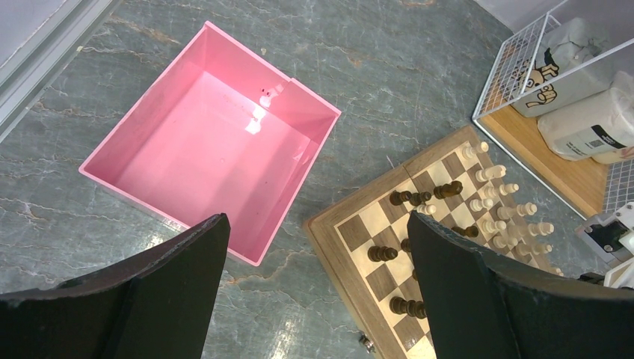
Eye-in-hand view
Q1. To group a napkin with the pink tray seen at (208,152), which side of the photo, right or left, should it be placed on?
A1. Left.

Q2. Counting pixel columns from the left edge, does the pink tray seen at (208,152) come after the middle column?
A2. No.

